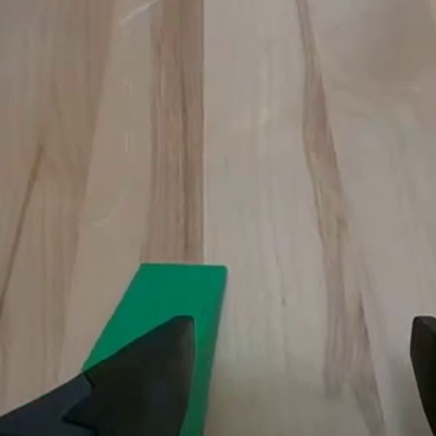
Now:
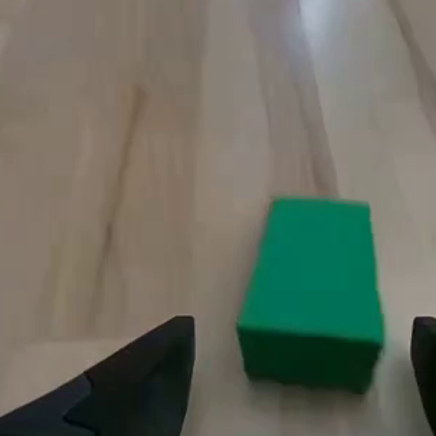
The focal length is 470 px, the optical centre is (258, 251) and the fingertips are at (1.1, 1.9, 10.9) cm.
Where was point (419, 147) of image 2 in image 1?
[291, 194]
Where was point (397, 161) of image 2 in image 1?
[268, 217]
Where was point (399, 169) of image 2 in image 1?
[266, 224]
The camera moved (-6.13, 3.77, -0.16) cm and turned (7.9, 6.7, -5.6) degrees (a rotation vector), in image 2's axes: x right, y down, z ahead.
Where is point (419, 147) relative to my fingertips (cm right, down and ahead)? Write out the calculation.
Same point in image 1: (291, 194)
Lens distortion: small
With the camera's turn undone = (291, 194) rotated by (-7.9, -6.7, 5.6) degrees = (238, 260)
Parallax in x = 238 - 419 = -181 px
Pixels from centre = 238 - 258 = -20 px
Depth = (focal length * move right - pixels from centre * move ahead) / parallax = (470 * (-6.13) - (-20) * (-0.16)) / (-181) = (-2881.1 - 3.2) / (-181) = -2884.3 / (-181) = 15.9 cm
Right of the camera = (x - centre x) * depth / focal length = (419 - 258) * 15.9 / 470 = 5.4 cm
Down from the camera = (y - centre y) * depth / focal length = (147 - 251) * 15.9 / 470 = -3.5 cm
From the fingertips = (right, down, depth) - fingertips = (5.4, -3.5, 15.9) - (1.1, 1.9, 10.9) = (4.3, -5.4, 5.0) cm
If I closed now, would that point be between the fingertips? no
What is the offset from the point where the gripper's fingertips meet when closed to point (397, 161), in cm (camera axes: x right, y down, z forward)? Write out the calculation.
Same point in image 1: (268, 217)
Lens distortion: small
With the camera's turn undone = (268, 217) rotated by (-7.9, -6.7, 5.6) degrees = (213, 280)
Parallax in x = 213 - 397 = -184 px
Pixels from centre = 213 - 258 = -45 px
Depth = (focal length * move right - pixels from centre * move ahead) / parallax = (470 * (-6.13) - (-45) * (-0.16)) / (-184) = (-2881.1 - 7.2) / (-184) = -2888.3 / (-184) = 15.7 cm
Right of the camera = (x - centre x) * depth / focal length = (397 - 258) * 15.7 / 470 = 4.6 cm
Down from the camera = (y - centre y) * depth / focal length = (161 - 251) * 15.7 / 470 = -3.0 cm
From the fingertips = (right, down, depth) - fingertips = (4.6, -3.0, 15.7) - (1.1, 1.9, 10.9) = (3.5, -4.9, 4.8) cm
If I closed now, would that point be between the fingertips? no
